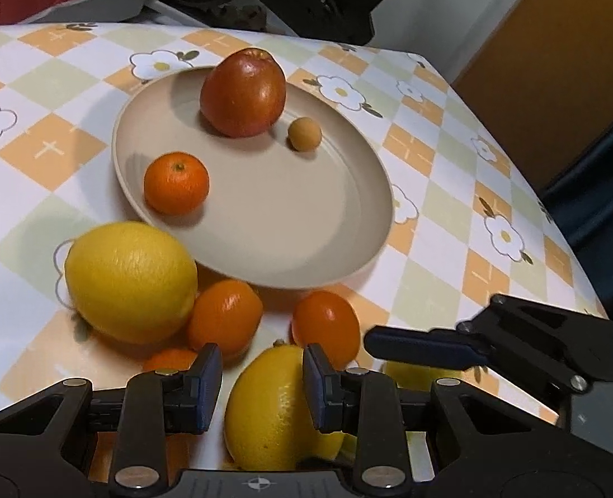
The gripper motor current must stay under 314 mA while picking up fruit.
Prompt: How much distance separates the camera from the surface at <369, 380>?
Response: 4 inches

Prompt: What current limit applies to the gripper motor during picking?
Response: The gripper motor current must stay under 314 mA.

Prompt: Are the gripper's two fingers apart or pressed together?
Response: Apart

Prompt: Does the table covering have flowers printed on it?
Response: Yes, white flowers are printed on it.

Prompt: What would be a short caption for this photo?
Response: Black gripper reaching toward fruit beside a plate

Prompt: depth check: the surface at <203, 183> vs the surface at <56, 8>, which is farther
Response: the surface at <56, 8>

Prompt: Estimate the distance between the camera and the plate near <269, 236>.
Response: 10 inches

